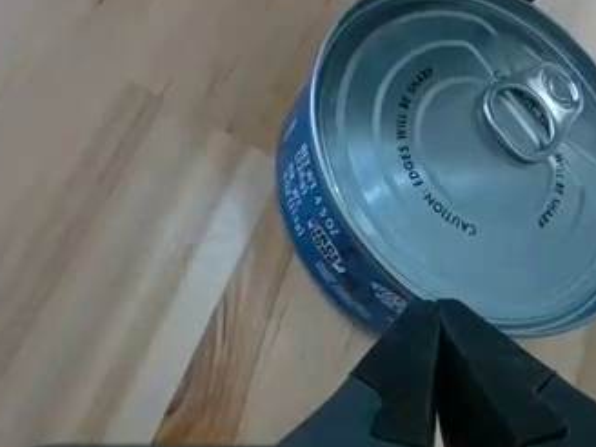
<question>Camera-wise, the point at (x=19, y=437) or the point at (x=139, y=182), which is closer?</question>
<answer>point at (x=19, y=437)</answer>
<question>The point at (x=257, y=135) vs the point at (x=587, y=273): is the first one farther from the camera?</question>
<answer>Yes</answer>
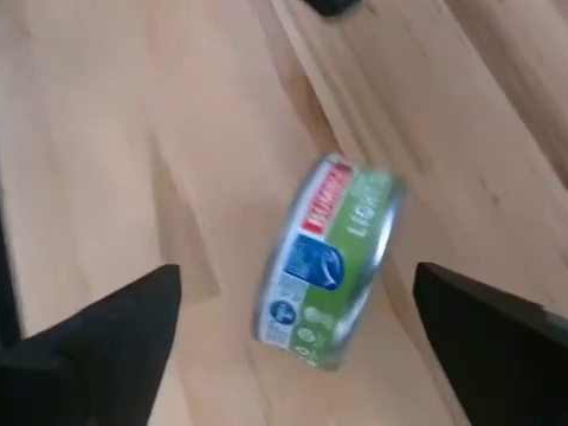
<question>Camera-wise, the point at (x=567, y=201) or the point at (x=536, y=359), which is closer?</question>
<answer>point at (x=536, y=359)</answer>
<question>The point at (x=133, y=360) vs the point at (x=404, y=301): is the first one farther from the camera?</question>
<answer>No</answer>
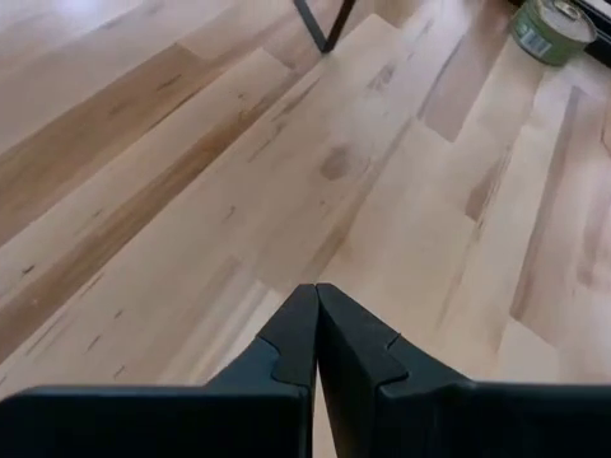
<question>Camera-wise, the point at (x=307, y=37) or the point at (x=245, y=126), which is closer?</question>
<answer>point at (x=245, y=126)</answer>
<question>The point at (x=351, y=92) vs the point at (x=218, y=369): is the first one farther from the camera?</question>
<answer>Yes</answer>
